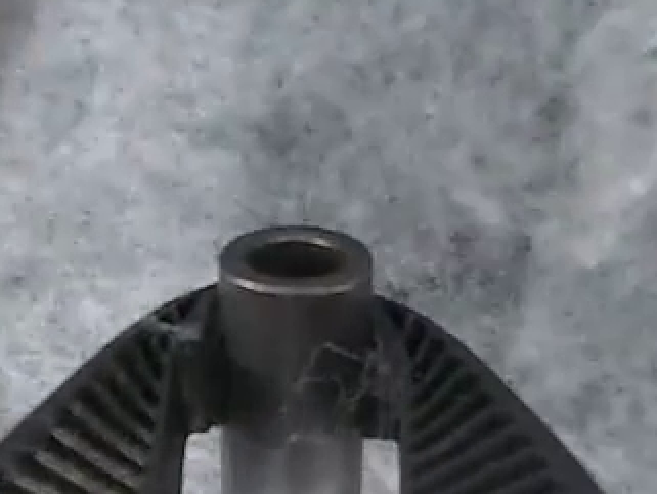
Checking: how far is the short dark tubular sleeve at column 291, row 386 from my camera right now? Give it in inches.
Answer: 4.4
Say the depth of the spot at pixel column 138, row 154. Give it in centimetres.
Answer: 13.4
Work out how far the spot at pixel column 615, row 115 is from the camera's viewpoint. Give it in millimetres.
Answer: 126
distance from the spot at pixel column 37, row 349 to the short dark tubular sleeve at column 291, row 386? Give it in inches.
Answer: 2.0
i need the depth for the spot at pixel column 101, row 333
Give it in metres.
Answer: 0.141
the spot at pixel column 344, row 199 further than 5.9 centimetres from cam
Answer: yes
